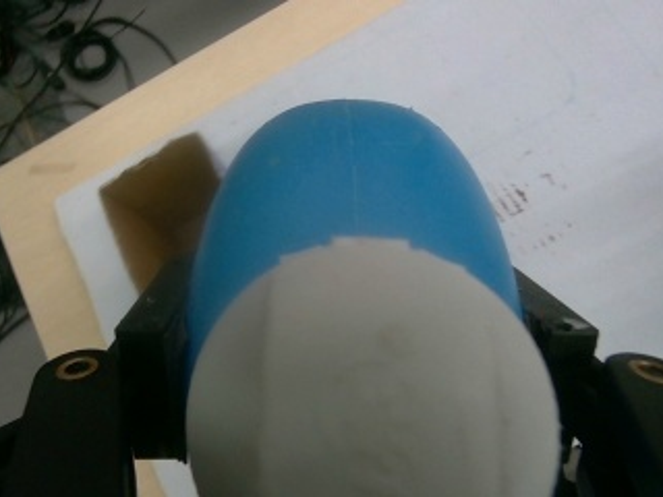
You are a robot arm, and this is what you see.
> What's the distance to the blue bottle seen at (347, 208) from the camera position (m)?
About 0.071 m.
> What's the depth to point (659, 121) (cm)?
About 50.9 cm.
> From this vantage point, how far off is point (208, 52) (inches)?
About 21.3 in.
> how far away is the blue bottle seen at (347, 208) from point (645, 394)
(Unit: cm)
About 4.9 cm.
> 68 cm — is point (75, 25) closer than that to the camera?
No.
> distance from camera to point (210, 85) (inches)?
About 21.0 in.
